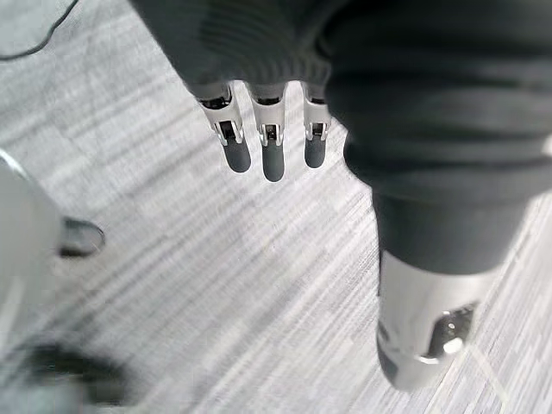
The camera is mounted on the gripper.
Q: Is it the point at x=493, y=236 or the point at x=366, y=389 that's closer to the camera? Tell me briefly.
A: The point at x=493, y=236.
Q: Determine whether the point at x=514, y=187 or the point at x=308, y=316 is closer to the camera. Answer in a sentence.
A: The point at x=514, y=187 is the nearer one.
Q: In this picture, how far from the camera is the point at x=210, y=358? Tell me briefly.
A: About 50.7 cm.
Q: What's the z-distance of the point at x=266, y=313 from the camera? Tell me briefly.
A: About 56.4 cm.
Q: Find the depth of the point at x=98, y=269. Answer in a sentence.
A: The camera is 44.2 cm from the point at x=98, y=269.
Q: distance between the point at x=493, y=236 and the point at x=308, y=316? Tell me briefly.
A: 61.3 cm
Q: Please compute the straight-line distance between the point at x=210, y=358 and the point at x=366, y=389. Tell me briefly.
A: About 43.5 cm.
